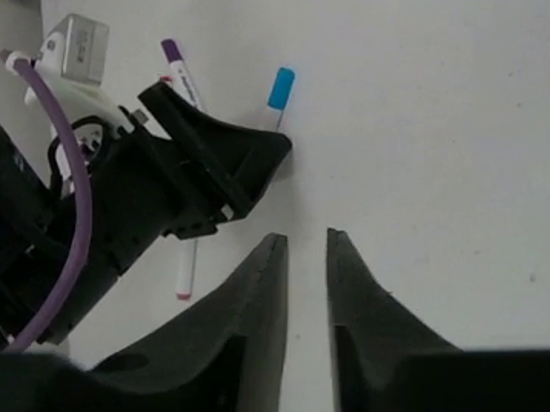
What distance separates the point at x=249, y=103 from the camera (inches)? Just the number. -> 19.3
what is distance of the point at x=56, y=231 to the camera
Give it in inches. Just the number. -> 12.9
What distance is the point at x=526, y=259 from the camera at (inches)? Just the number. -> 12.1
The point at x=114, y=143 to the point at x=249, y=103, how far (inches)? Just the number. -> 6.4
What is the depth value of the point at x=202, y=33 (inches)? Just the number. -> 21.2
